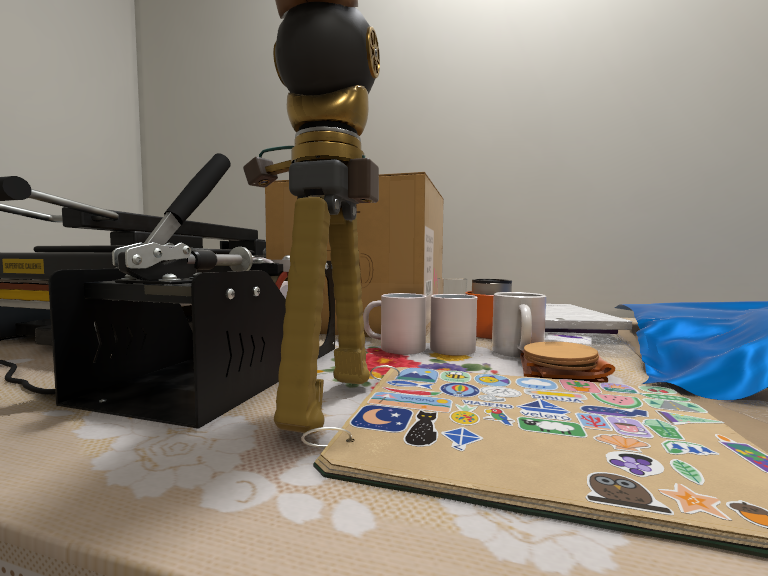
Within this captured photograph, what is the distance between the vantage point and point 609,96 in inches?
38.95

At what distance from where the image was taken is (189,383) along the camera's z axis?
434 millimetres

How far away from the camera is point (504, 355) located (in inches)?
22.95

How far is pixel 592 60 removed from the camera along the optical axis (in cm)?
99.4

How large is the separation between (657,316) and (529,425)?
0.49m

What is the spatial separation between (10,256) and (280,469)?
613mm

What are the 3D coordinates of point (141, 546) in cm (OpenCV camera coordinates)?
(-12.9, 13.7, 19.2)

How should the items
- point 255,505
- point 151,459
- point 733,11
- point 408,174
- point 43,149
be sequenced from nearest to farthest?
point 255,505 < point 151,459 < point 408,174 < point 733,11 < point 43,149

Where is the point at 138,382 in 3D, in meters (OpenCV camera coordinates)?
(-0.296, 0.114, 0.436)

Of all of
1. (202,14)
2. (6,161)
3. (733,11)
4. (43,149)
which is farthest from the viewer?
(202,14)

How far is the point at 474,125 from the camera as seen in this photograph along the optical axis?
1089 mm

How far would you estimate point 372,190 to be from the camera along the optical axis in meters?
0.33

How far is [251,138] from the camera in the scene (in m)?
1.30

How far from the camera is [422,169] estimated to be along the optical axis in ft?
3.74

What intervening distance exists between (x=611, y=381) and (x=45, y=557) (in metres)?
0.55

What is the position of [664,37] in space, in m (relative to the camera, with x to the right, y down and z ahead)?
(0.734, -0.655, 0.946)

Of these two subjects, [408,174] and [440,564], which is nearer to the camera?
[440,564]

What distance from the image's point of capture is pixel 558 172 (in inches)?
40.82

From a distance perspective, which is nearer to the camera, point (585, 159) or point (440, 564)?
point (440, 564)

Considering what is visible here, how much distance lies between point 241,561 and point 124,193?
1584mm

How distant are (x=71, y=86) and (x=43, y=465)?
144.8cm

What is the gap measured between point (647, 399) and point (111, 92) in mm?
1784
